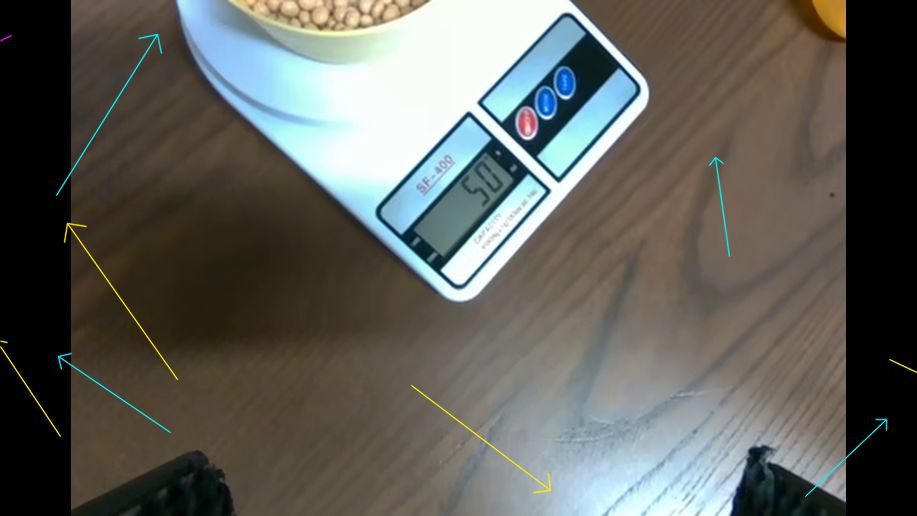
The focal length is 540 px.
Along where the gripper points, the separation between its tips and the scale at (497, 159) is 0.20 metres.
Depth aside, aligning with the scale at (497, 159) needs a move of 0.01 metres right and 0.02 metres up.
